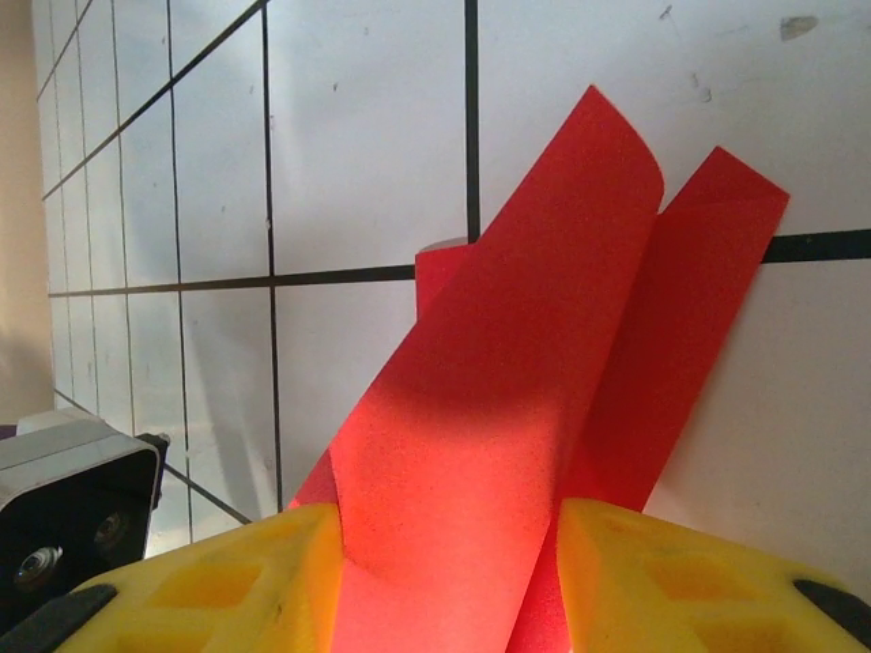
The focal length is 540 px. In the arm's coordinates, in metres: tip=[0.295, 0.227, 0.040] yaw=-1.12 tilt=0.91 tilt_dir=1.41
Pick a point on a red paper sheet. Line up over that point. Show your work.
Red paper sheet: pixel (449, 449)
Where the gripper would land: (447, 530)
Offset right in the image ~ 0.002 m
Offset up in the image ~ 0.014 m
Image right, in the arm's axes = (cos(yaw), sin(yaw)) = (cos(-1.12), sin(-1.12)) = (0.436, -0.900)
Image up, in the arm's axes = (-sin(yaw), cos(yaw)) = (0.900, 0.436)
Move = offset right * image right + offset up * image up = 0.002 * (0.436, -0.900) + 0.014 * (0.900, 0.436) = (0.013, 0.004) m
New position = tip + move = (0.295, 0.227) + (0.013, 0.004) = (0.308, 0.231) m
Distance to move = sqrt(0.013**2 + 0.004**2) = 0.014 m
Lined up to begin with (within 0.02 m)? 0.014 < 0.02, so yes
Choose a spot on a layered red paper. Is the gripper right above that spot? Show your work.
Layered red paper: pixel (542, 381)
Where the gripper would land: (447, 530)
Offset right in the image ~ 0.015 m
Offset up in the image ~ 0.026 m
Image right, in the arm's axes = (cos(yaw), sin(yaw)) = (cos(-1.12), sin(-1.12)) = (0.436, -0.900)
Image up, in the arm's axes = (-sin(yaw), cos(yaw)) = (0.900, 0.436)
Move = offset right * image right + offset up * image up = 0.015 * (0.436, -0.900) + 0.026 * (0.900, 0.436) = (0.030, -0.002) m
New position = tip + move = (0.295, 0.227) + (0.030, -0.002) = (0.325, 0.225) m
Distance to move = sqrt(0.030**2 + (-0.002)**2) = 0.030 m
Lined up (within 0.02 m)? 0.030 >= 0.02, so no
